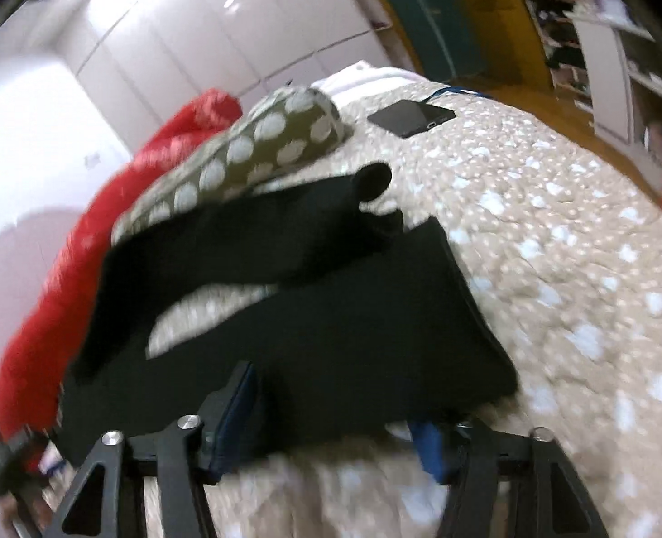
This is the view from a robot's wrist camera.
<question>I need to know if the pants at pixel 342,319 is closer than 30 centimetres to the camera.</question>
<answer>Yes</answer>
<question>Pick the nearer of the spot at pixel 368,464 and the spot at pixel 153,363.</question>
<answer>The spot at pixel 368,464</answer>
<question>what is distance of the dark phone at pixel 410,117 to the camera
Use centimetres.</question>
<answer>~31.5 centimetres</answer>
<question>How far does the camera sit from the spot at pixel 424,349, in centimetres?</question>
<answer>~10.5 centimetres</answer>
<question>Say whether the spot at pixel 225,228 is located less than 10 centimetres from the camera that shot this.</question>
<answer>No</answer>
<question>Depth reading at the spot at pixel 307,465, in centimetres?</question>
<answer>~10.1 centimetres</answer>
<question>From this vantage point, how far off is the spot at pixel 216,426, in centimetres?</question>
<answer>~7.0 centimetres</answer>
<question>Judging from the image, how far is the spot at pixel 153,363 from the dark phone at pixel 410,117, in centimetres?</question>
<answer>~40.0 centimetres</answer>
